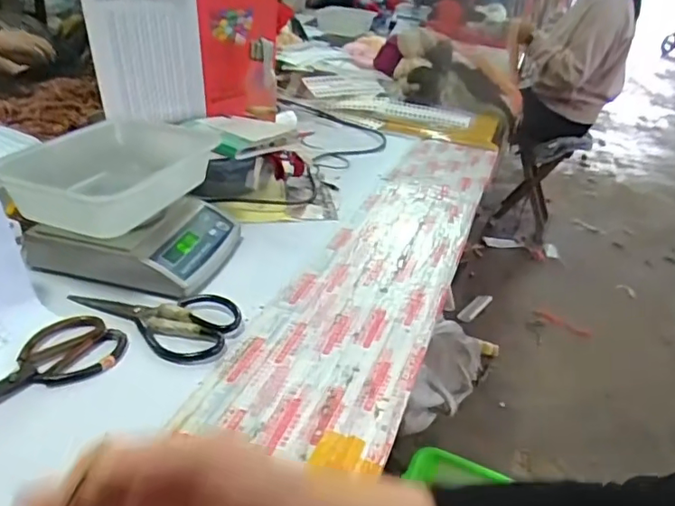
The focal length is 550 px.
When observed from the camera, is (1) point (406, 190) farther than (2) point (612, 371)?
No

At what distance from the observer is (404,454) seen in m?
1.32

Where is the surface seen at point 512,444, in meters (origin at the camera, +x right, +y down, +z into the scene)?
(0.443, 0.483, 1.386)

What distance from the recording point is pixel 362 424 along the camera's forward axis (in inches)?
21.80

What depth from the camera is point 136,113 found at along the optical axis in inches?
39.80

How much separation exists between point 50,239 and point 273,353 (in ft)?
1.11

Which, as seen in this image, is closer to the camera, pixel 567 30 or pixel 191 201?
pixel 191 201

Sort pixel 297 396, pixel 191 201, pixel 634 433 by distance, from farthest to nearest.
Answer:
1. pixel 634 433
2. pixel 191 201
3. pixel 297 396

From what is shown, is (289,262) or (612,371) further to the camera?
(612,371)

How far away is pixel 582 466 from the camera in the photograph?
1.38 meters

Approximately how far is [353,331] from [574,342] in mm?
1437

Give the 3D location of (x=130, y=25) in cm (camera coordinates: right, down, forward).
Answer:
(-35.6, -39.1, 94.9)

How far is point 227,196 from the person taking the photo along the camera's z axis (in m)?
0.95

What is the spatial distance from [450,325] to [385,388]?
0.62m

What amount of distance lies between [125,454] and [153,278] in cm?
46.7

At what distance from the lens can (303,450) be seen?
52.2 centimetres

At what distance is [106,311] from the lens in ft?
2.23

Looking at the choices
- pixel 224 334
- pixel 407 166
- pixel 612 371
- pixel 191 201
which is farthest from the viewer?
pixel 612 371

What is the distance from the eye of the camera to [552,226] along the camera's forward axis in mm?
2596

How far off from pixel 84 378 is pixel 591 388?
1515 mm

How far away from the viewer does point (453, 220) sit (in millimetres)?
1001

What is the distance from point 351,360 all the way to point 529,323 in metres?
1.46

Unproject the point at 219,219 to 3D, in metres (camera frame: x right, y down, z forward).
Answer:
(-0.182, -0.052, 0.845)
